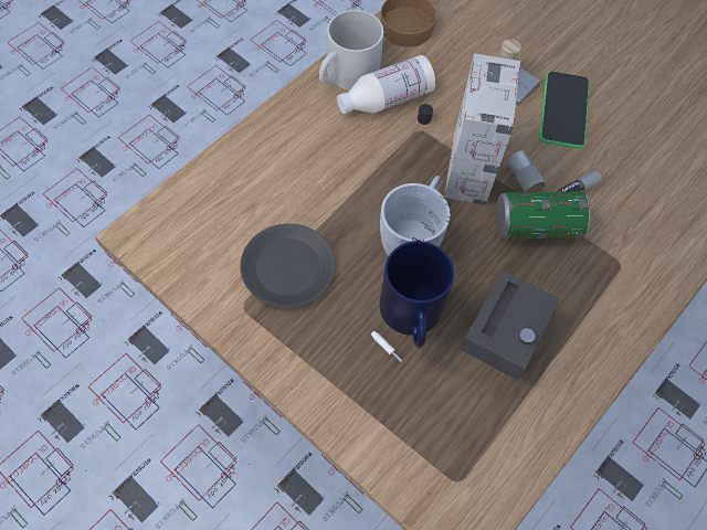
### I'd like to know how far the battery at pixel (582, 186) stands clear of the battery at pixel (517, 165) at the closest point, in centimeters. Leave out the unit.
2

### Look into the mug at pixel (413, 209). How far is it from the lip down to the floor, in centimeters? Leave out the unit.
8

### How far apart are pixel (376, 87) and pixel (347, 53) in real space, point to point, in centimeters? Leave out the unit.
7

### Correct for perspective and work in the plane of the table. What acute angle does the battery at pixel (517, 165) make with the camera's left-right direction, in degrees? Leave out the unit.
68

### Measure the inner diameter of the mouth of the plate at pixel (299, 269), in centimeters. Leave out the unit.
13

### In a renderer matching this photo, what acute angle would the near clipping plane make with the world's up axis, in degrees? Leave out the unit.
62

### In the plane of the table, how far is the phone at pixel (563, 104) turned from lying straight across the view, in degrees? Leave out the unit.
79

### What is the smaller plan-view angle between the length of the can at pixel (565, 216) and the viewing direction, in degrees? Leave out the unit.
84

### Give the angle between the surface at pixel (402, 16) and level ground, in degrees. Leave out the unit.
0

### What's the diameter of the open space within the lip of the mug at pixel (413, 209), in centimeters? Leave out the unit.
9

